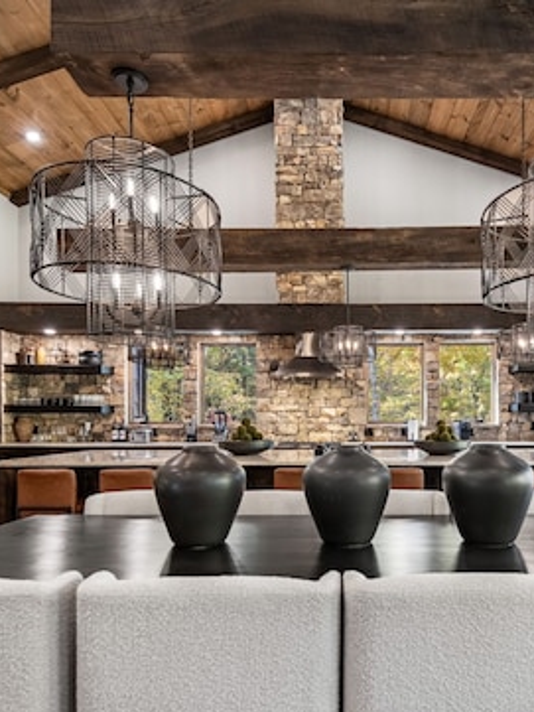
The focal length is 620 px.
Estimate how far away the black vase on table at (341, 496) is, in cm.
182.4
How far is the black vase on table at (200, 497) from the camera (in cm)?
179.3
